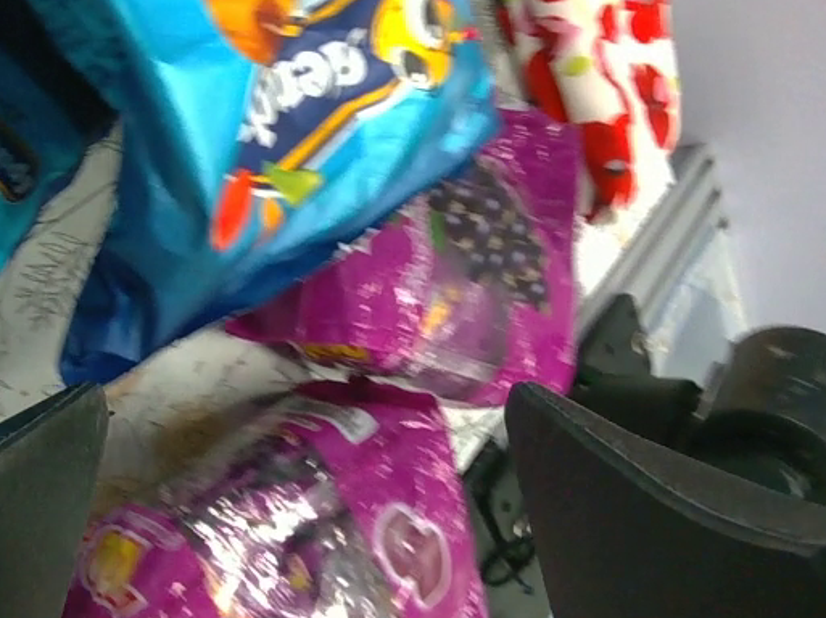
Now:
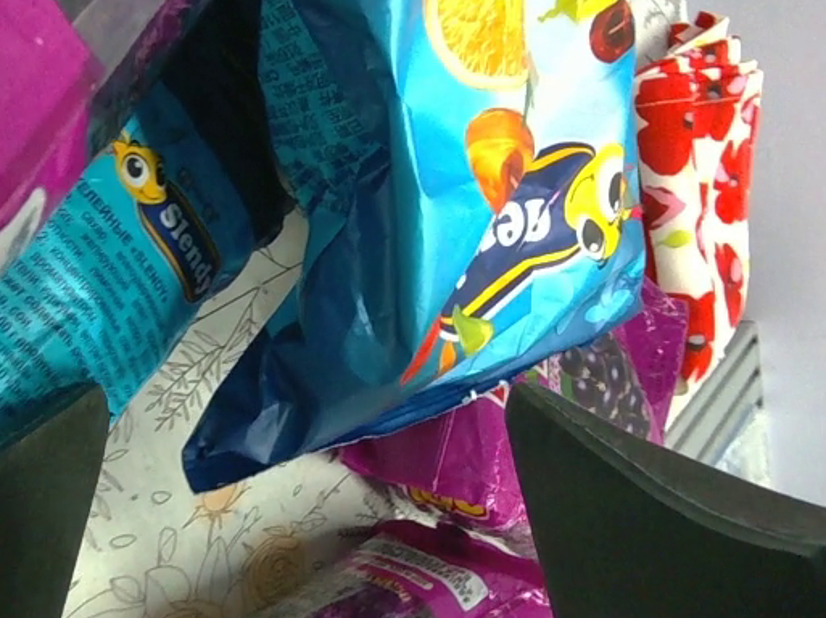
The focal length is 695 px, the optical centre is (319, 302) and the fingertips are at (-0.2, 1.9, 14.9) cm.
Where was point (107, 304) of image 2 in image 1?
out of view
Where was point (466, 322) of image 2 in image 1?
[286, 176]
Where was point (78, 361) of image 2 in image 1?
out of view
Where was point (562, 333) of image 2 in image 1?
[423, 170]
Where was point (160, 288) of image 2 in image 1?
out of view
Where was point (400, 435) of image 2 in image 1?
[274, 301]
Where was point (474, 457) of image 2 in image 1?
[338, 303]
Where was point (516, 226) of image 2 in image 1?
[320, 74]
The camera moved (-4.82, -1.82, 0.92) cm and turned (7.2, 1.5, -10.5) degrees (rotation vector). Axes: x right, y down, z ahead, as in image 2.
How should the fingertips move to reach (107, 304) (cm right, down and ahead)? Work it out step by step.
Same point in image 1: out of view, so can't triangulate
Depth: about 14.6 cm
Right of the camera = (x - centre x) * depth / focal length = (107 - 319) * 14.6 / 695 = -4.5 cm
Down from the camera = (y - centre y) * depth / focal length = (304 - 302) * 14.6 / 695 = 0.0 cm
From the fingertips = (right, down, depth) - fingertips = (-4.5, 0.0, 14.6) - (-0.2, 1.9, 14.9) = (-4.3, -1.9, -0.3) cm
If I closed now, would that point be between the fingertips? maybe
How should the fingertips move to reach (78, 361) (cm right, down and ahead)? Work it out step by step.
Same point in image 1: out of view, so can't triangulate
Depth: about 14.1 cm
Right of the camera = (x - centre x) * depth / focal length = (78 - 319) * 14.1 / 695 = -4.9 cm
Down from the camera = (y - centre y) * depth / focal length = (361 - 302) * 14.1 / 695 = 1.2 cm
From the fingertips = (right, down, depth) - fingertips = (-4.9, 1.2, 14.1) - (-0.2, 1.9, 14.9) = (-4.7, -0.7, -0.8) cm
If I closed now, would that point be between the fingertips? maybe
